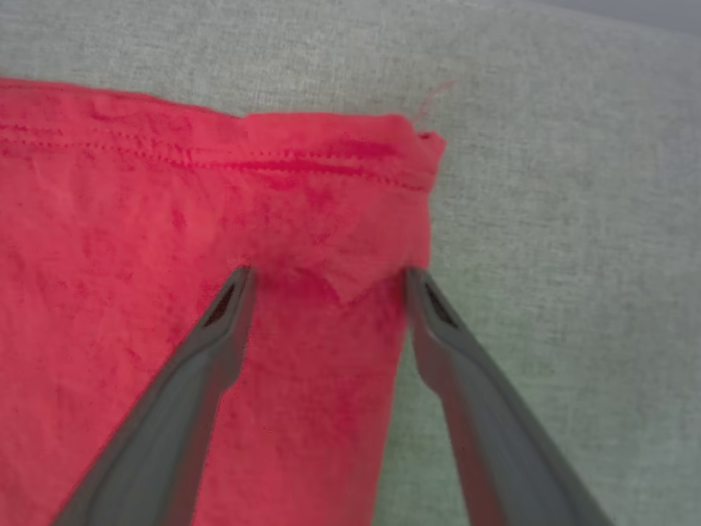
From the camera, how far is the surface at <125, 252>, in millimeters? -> 112 mm.
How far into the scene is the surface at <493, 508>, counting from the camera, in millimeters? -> 59 mm.
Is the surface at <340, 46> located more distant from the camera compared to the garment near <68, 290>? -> Yes.
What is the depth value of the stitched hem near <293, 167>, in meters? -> 0.114 m.
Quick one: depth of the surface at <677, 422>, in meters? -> 0.129 m.
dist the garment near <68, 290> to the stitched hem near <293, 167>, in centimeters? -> 8.1 cm.
